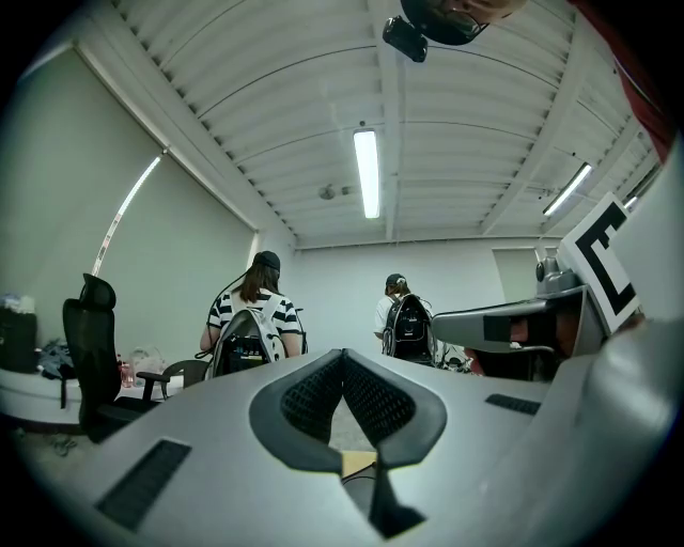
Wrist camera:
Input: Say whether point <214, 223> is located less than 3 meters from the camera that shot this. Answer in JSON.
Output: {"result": true}
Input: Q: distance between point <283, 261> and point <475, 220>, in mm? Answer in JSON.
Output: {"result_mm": 4020}
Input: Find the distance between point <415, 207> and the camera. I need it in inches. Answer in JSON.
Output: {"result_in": 100.4}
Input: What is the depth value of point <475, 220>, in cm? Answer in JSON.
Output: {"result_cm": 265.6}
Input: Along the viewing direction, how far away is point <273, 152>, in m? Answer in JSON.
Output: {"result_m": 1.672}
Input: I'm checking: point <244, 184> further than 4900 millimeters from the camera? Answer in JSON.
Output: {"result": false}
